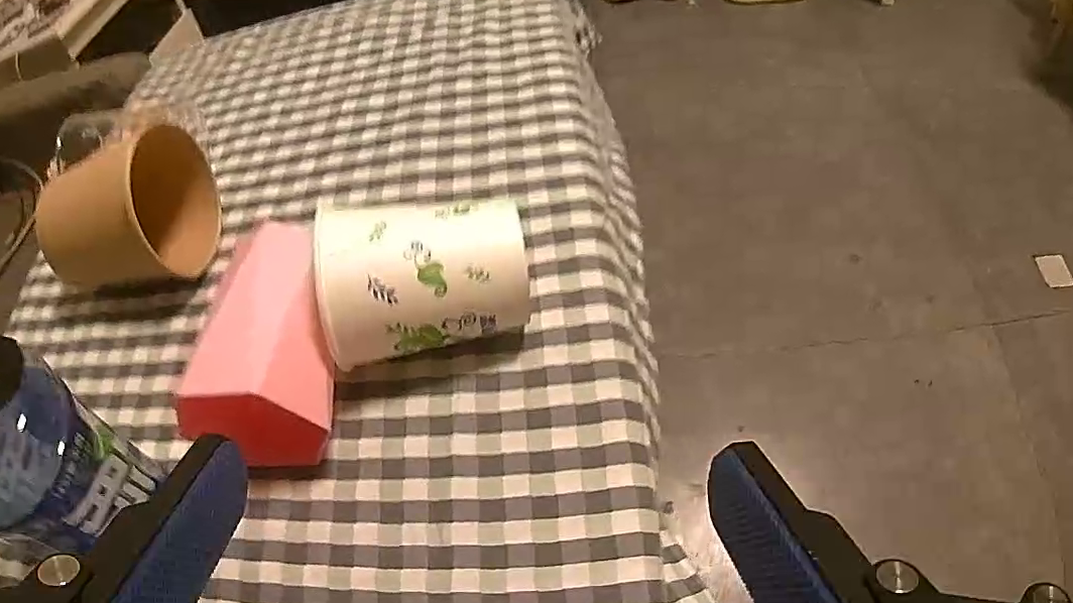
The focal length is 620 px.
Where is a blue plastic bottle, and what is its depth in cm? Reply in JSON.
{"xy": [51, 474], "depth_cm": 16.9}
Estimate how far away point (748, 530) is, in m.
0.091
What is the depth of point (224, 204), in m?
0.367
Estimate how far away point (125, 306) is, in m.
0.328
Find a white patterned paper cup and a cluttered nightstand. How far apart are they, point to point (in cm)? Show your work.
White patterned paper cup: at (409, 278), depth ≈ 23.3 cm
Cluttered nightstand: at (45, 32), depth ≈ 89.4 cm
Offset across the image ≈ 90.5 cm
Depth offset = 89.4 - 23.3 = 66.1 cm
Distance = √(offset across the image² + depth offset²) = √(90.5² + 66.1²) = 112.1 cm
